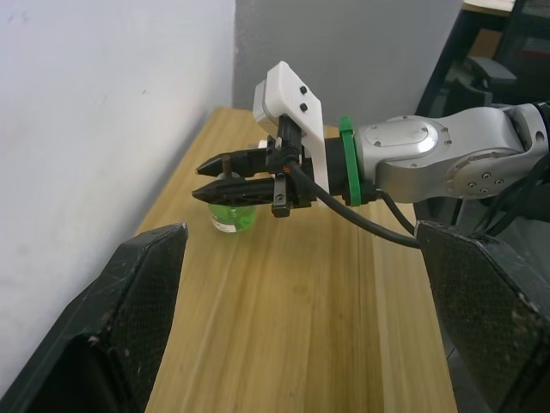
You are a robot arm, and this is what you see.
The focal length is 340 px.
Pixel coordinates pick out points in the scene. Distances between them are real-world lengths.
Q: What's the length of the vector from point column 349, row 192 to point column 123, row 44? No need to be exact. Tell me briefly.
A: Estimated: 237 mm.
Q: Calculate the distance from point column 101, row 246 to point column 57, row 64. No need to be exact. Tell me briefly.
A: It's about 166 mm.
Q: Which is further off, point column 232, row 62 or point column 57, row 64? Tell me briefly.
A: It's point column 232, row 62.
Q: Please verify whether the lens is less than 200 mm from point column 101, row 246. Return a boolean.
A: False
Q: Estimate how far from the lens point column 123, row 44 is. No need to be exact. Tell me briefly.
A: Looks like 298 mm.
Q: Say how far point column 232, row 62 is from point column 340, row 371. No need to be exact. Tell me briefly.
A: Around 551 mm.
